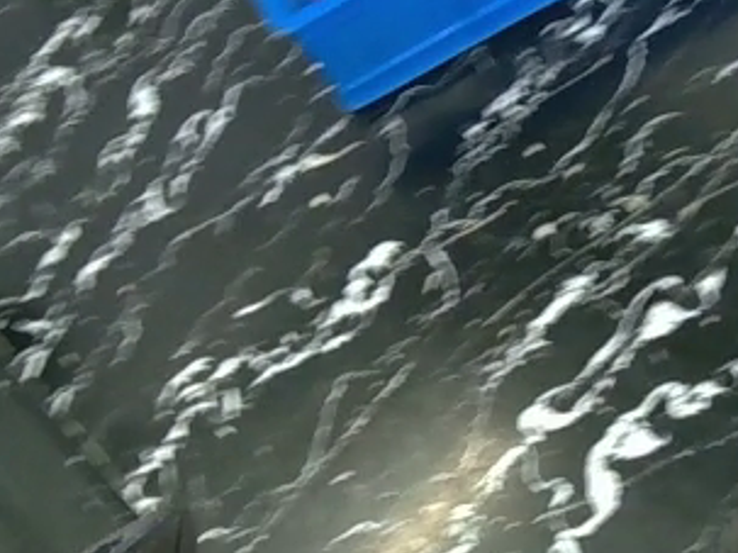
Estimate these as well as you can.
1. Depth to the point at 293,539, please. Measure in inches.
around 19.3 in
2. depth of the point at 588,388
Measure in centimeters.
around 45.7 cm
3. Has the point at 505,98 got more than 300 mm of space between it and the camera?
yes
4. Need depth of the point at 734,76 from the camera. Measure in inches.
around 19.3 in
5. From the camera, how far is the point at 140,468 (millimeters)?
around 545 mm
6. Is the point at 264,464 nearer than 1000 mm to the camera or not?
yes
